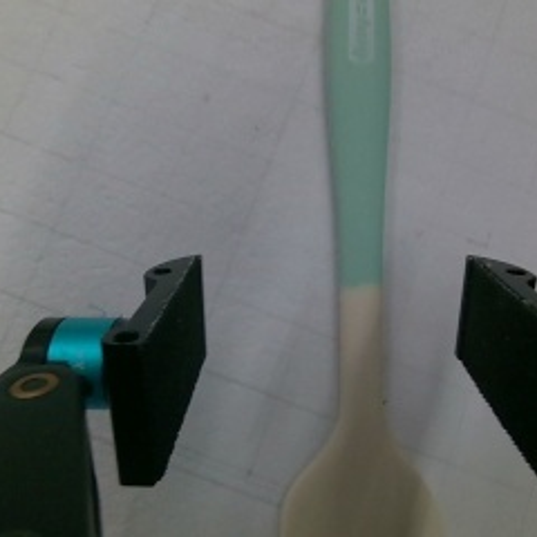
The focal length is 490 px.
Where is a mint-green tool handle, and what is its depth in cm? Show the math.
Pixel: (356, 36)
Endpoints: (330, 143), (385, 143)
Apparent size = 385 − 330 = 55 px
Physical size ≈ 1.6 cm
Distance from the camera = focal length × physical size / apparent size = 490 × 1.6 / 55 = 14.3 cm
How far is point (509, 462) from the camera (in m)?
0.13
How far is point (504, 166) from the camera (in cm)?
13.9
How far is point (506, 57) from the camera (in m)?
0.14
